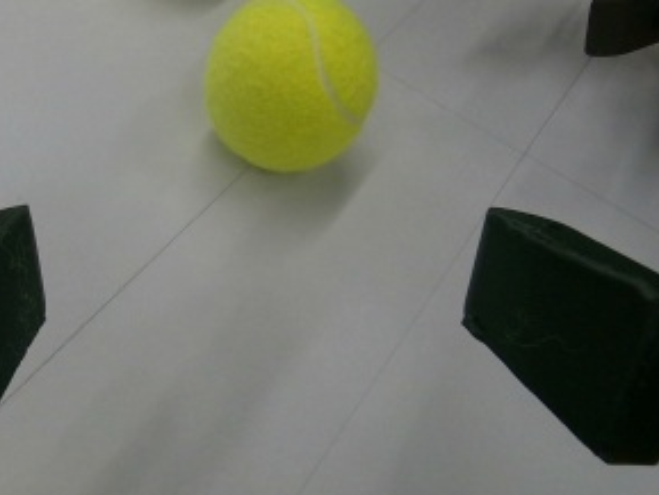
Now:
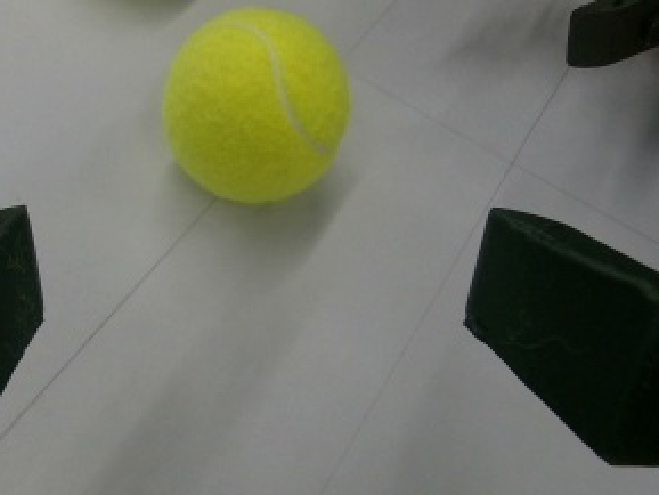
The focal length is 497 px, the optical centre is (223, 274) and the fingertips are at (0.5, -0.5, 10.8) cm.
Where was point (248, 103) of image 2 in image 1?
[287, 69]
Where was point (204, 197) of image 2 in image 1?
[236, 165]
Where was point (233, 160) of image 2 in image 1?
[270, 123]
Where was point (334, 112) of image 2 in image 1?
[364, 84]
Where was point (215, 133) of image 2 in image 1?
[255, 96]
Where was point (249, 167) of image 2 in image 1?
[284, 130]
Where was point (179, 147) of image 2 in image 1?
[218, 113]
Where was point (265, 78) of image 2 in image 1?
[304, 47]
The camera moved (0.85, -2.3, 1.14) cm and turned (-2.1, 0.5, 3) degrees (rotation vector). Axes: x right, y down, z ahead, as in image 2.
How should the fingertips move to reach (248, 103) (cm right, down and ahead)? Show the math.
Same point in image 1: (287, 69)
Lens distortion: small
Corrected for the turn = (287, 69) rotated by (2.1, -0.5, -3) degrees = (272, 45)
Shift in y = 45 − 103 = -58 px
Pixels from centre = 45 − 274 = -229 px
Depth = (focal length × move down − pixels from centre × move ahead) / shift = (497 × (-2.3) − (-229) × 1.14) / (-58) = (-1143.1 − (-261.06)) / (-58) = -882.04 / (-58) = 15.2 cm
Right of the camera = (x − centre x) × depth / focal length = (248 − 223) × 15.2 / 497 = 0.8 cm
Down from the camera = (y − centre y) × depth / focal length = (103 − 274) × 15.2 / 497 = -5.2 cm
From the fingertips = (right, down, depth) − fingertips = (0.8, -5.2, 15.2) − (0.5, -0.5, 10.8) = (0.3, -4.7, 4.4) cm
Would closing now pinch that exact spot? no
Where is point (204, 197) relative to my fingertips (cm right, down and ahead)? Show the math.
Same point in image 1: (236, 165)
Lens distortion: small
Corrected for the turn = (236, 165) rotated by (2.1, -0.5, -3) degrees = (226, 145)
Shift in y = 145 − 197 = -52 px
Pixels from centre = 145 − 274 = -129 px
Depth = (focal length × move down − pixels from centre × move ahead) / shift = (497 × (-2.3) − (-129) × 1.14) / (-52) = (-1143.1 − (-147.06)) / (-52) = -996.04 / (-52) = 19.2 cm
Right of the camera = (x − centre x) × depth / focal length = (204 − 223) × 19.2 / 497 = -0.7 cm
Down from the camera = (y − centre y) × depth / focal length = (197 − 274) × 19.2 / 497 = -3.0 cm
From the fingertips = (right, down, depth) − fingertips = (-0.7, -3.0, 19.2) − (0.5, -0.5, 10.8) = (-1.2, -2.5, 8.4) cm
Would closing now pinch that exact spot? no
